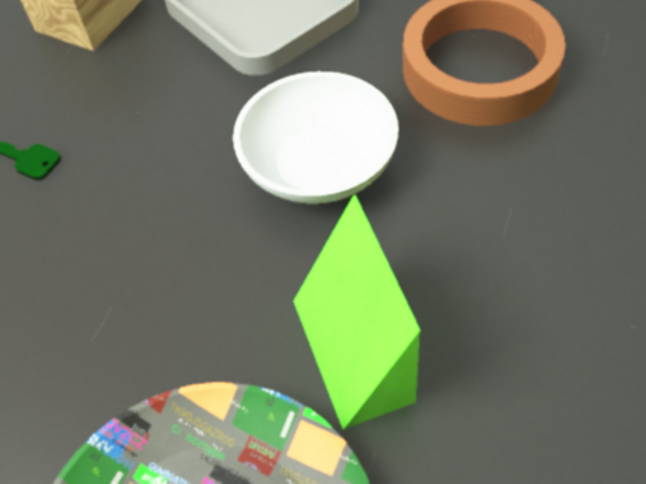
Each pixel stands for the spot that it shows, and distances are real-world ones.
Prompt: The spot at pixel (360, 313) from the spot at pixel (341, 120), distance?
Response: 16 cm.

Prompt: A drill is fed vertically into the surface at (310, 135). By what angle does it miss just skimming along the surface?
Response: 89 deg.

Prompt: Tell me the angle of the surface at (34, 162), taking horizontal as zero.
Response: 0 deg.

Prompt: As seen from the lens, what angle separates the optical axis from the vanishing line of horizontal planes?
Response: 56 deg.

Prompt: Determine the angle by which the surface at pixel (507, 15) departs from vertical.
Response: 0 deg.

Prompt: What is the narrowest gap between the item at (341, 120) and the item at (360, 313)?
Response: 4 cm.

